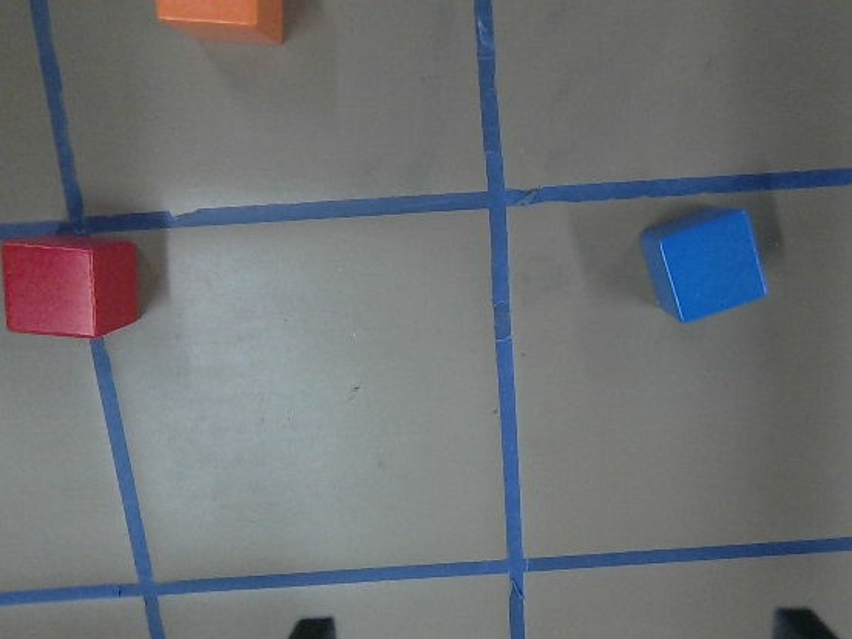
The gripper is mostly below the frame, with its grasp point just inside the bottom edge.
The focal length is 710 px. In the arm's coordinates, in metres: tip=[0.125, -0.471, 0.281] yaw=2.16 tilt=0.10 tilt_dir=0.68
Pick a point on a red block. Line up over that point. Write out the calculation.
Red block: pixel (70, 286)
Going straight down, the gripper lands at: (512, 371)
Gap right in the picture ≈ -0.235 m
Gap up in the picture ≈ 0.064 m
Picture right, in the arm's axes = (cos(yaw), sin(yaw)) = (cos(2.16), sin(2.16)) = (-0.556, 0.831)
Picture up, in the arm's axes = (-sin(yaw), cos(yaw)) = (-0.831, -0.556)
Move = gap right × picture right + gap up × picture up = -0.235 × (-0.556, 0.831) + 0.064 × (-0.831, -0.556) = (0.077, -0.231) m
Goal = tip + move = (0.125, -0.471) + (0.077, -0.231) = (0.202, -0.702) m
Distance to move = √(0.077² + (-0.231)²) = 0.243 m
Already lined up (within 0.02 m)? 0.243 ≥ 0.02, so no
